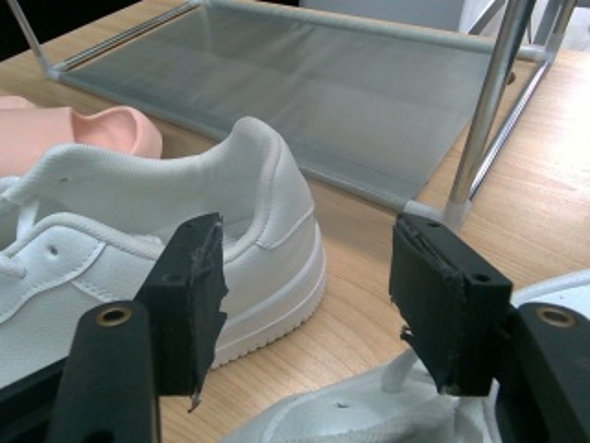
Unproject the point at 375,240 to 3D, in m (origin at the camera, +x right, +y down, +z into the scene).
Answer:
(0.050, 0.012, 0.257)

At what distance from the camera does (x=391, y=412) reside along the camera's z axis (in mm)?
91

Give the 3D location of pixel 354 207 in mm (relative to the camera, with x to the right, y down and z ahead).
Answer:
(41, -10, 279)

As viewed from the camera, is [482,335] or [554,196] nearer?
[482,335]

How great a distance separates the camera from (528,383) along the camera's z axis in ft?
0.211

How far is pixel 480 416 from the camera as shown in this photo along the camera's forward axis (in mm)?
85

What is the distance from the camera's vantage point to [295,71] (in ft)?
1.367

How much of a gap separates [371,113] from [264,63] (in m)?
0.149

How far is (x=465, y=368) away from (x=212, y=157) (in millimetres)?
160

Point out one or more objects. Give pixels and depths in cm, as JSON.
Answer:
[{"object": "corner post", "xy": [483, 119], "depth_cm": 19.8}]

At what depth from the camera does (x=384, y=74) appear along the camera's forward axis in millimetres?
398

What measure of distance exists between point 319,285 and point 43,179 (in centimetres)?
14.2

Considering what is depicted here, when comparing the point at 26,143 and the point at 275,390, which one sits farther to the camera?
the point at 26,143

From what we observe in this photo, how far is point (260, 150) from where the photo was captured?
179 millimetres

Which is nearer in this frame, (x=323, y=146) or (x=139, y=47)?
(x=323, y=146)

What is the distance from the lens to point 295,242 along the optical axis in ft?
0.604

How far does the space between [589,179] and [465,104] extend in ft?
0.374

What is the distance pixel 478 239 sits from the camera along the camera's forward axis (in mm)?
254
